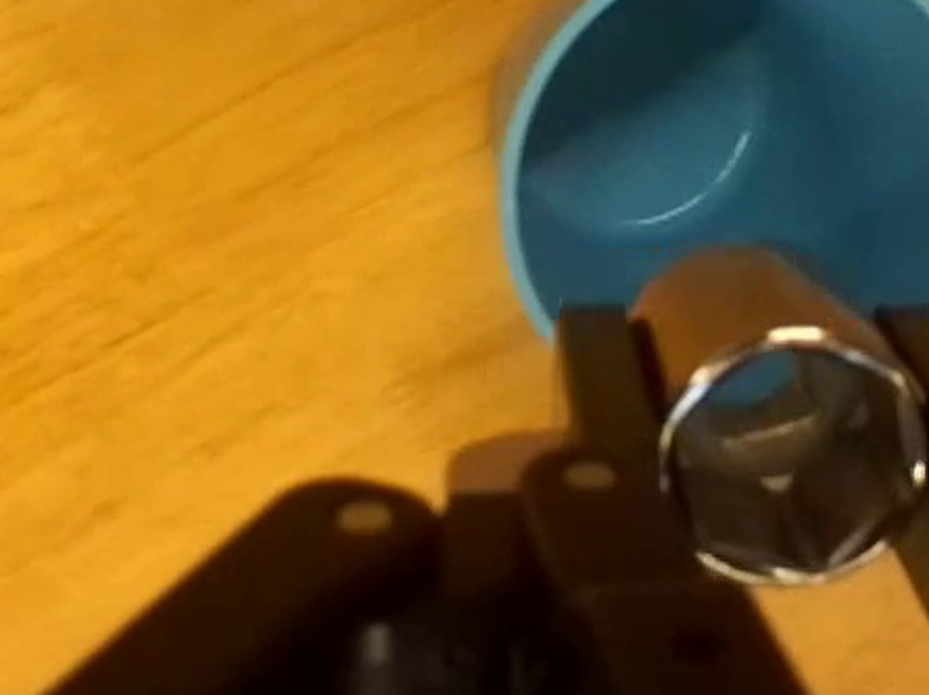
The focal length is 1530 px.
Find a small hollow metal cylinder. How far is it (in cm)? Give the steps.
Location: (794, 441)
Edges: (757, 246), (815, 581)
Apparent size = √((815 - 757)² + (581 - 246)²) = 340 px
Real size ≈ 3.7 cm
Depth = focal length · real size / apparent size = 1530 · 3.7 / 340 = 16.6 cm
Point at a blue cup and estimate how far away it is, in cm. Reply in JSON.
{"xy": [737, 97], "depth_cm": 30.6}
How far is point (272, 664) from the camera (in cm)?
10.0
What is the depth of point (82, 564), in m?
0.32
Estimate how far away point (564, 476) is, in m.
0.13
